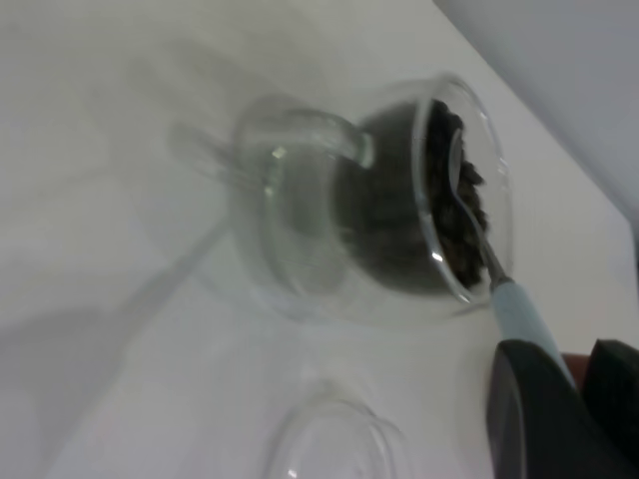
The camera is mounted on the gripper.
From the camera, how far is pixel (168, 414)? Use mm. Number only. 204
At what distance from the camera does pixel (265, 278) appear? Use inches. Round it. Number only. 10
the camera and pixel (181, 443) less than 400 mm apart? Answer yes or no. Yes
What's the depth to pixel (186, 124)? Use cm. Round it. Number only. 22
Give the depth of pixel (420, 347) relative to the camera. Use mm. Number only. 350
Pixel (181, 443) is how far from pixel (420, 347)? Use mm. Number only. 176
